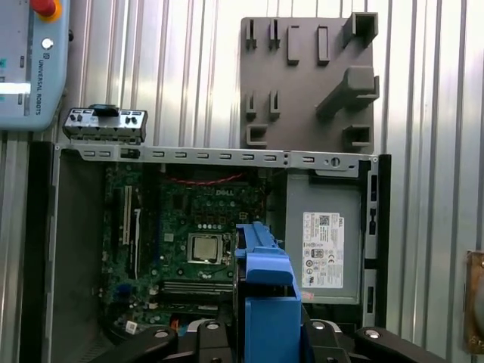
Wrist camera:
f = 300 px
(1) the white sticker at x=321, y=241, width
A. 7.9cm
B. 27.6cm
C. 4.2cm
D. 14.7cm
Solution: C.
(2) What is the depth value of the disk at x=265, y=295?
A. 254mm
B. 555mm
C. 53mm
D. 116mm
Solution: D.
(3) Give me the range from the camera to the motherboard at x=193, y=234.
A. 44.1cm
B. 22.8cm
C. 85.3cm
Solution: A.
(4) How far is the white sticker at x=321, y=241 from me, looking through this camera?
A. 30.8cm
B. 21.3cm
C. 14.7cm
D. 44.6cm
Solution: A.
